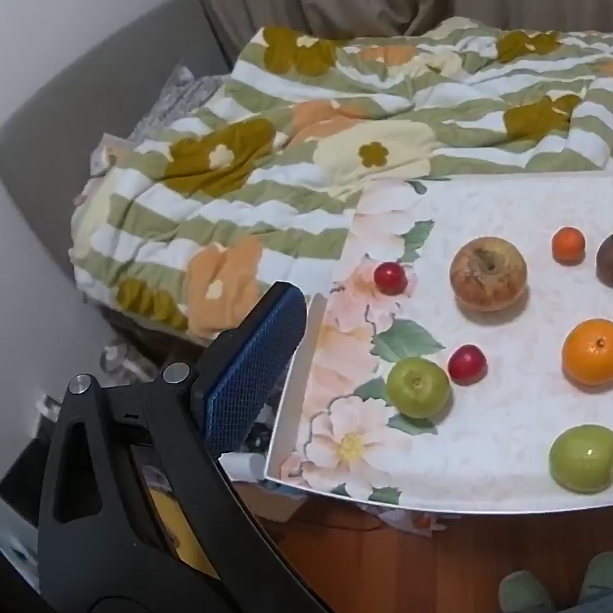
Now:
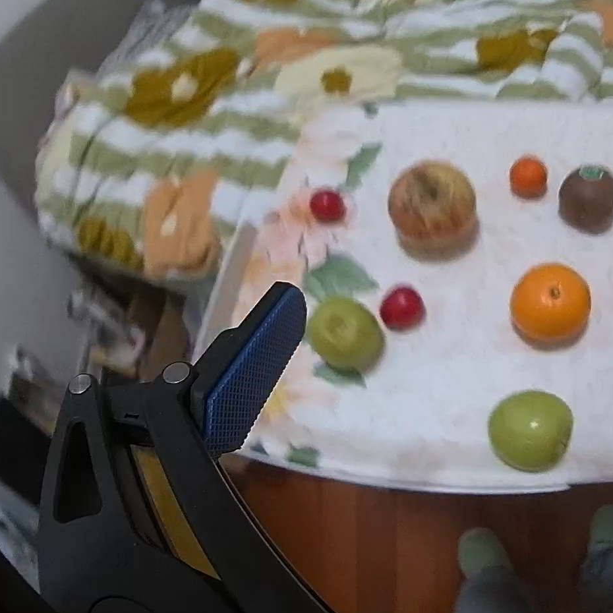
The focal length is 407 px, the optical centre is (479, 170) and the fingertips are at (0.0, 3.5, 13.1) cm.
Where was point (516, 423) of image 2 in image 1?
[575, 452]
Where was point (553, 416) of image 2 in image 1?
[605, 444]
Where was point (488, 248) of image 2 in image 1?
[537, 309]
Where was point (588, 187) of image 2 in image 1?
out of view
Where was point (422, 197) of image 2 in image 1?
[482, 269]
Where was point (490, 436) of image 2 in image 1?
[550, 466]
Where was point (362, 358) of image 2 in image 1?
[436, 409]
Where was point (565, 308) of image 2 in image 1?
[609, 355]
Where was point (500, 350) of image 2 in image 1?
[554, 395]
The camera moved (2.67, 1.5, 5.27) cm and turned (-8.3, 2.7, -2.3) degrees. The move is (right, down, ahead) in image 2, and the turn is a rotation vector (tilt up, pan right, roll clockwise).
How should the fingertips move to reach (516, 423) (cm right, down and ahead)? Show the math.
Match in image 1: (575, 452)
Lens distortion: too large to triangulate
Depth: about 20.8 cm
Right of the camera: about 2.2 cm
Down from the camera: about 15.1 cm
Offset = (right, down, depth) - fingertips = (2.2, 15.1, 20.8) - (0.0, 3.5, 13.1) = (2.2, 11.6, 7.7) cm
Is that point where the fingertips would close? no
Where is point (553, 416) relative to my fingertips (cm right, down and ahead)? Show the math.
Match in image 1: (605, 444)
Lens distortion: too large to triangulate
Depth: about 20.9 cm
Right of the camera: about 4.4 cm
Down from the camera: about 14.8 cm
Offset = (right, down, depth) - fingertips = (4.4, 14.8, 20.9) - (0.0, 3.5, 13.1) = (4.4, 11.3, 7.8) cm
Is that point where the fingertips would close? no
